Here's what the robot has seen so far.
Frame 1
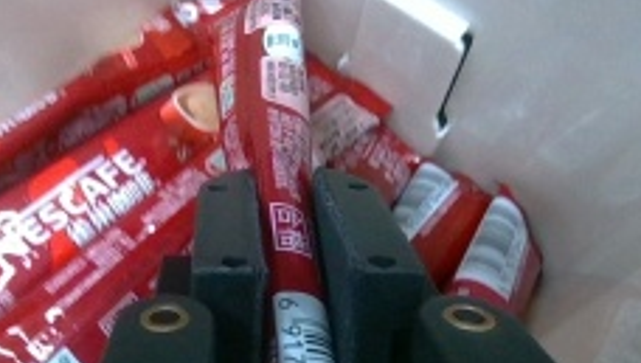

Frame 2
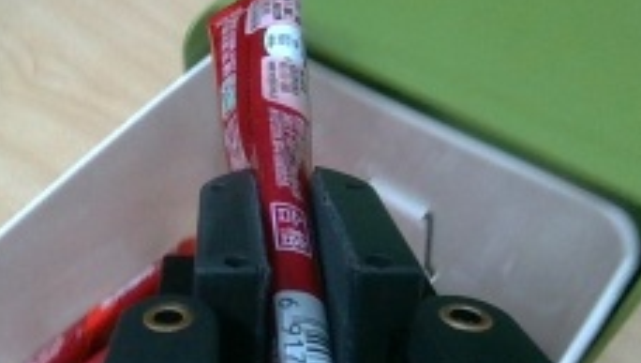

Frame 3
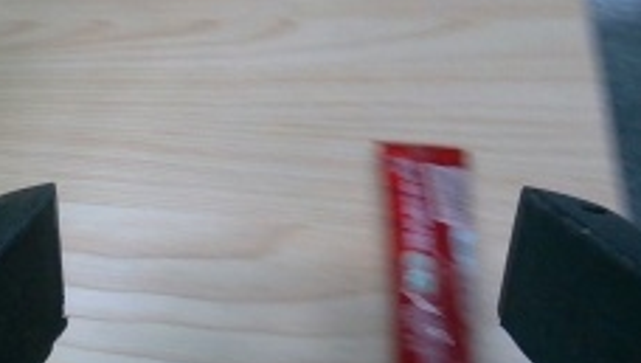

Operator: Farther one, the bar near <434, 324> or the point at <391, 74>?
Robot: The point at <391, 74>.
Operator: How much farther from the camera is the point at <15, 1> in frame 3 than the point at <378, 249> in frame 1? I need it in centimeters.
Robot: 19.0 cm.
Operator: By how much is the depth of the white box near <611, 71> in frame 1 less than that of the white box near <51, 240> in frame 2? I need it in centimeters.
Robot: 5.7 cm.
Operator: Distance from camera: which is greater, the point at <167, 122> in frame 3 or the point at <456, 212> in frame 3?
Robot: The point at <167, 122> in frame 3.
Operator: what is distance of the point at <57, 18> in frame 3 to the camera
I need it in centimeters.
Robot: 26.2 cm.
